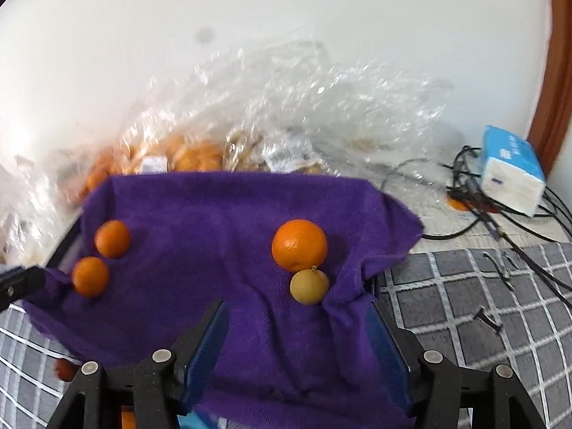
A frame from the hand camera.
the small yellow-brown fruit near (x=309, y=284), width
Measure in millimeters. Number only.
25
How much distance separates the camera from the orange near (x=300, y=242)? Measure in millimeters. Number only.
186
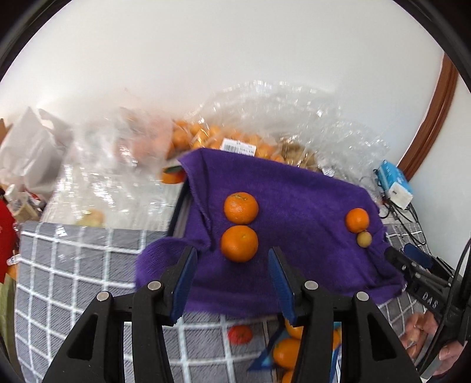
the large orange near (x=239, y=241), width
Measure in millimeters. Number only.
39
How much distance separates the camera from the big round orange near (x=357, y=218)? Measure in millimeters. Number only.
232
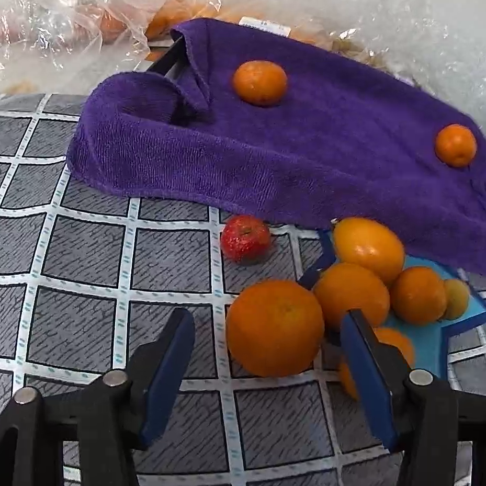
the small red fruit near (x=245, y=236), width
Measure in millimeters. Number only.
23
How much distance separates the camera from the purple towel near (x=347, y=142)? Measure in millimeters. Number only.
238
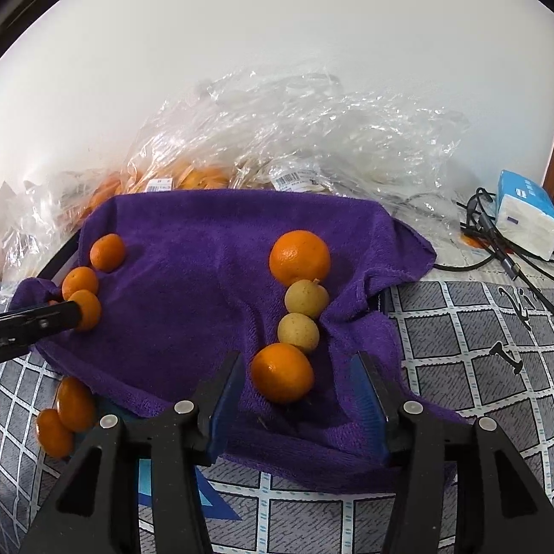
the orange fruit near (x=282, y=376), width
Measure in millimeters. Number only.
32
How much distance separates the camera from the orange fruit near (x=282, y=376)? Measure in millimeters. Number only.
122
